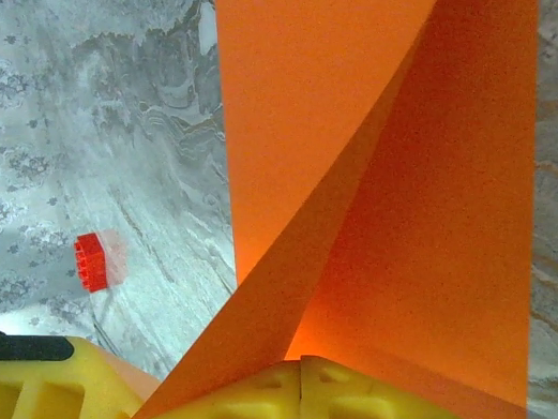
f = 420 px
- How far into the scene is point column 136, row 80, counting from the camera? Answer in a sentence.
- I'd say 238 millimetres.
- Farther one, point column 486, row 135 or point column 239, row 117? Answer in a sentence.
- That would be point column 239, row 117.
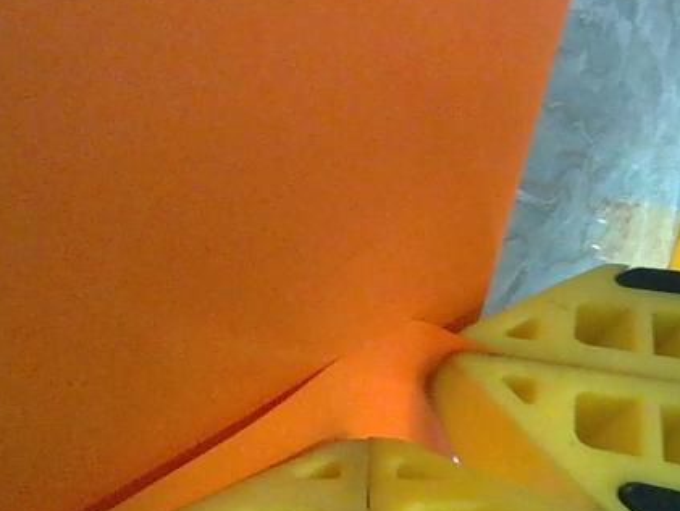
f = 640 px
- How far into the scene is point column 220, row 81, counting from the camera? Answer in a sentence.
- I'd say 61 millimetres.
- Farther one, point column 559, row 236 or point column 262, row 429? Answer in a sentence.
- That would be point column 559, row 236.
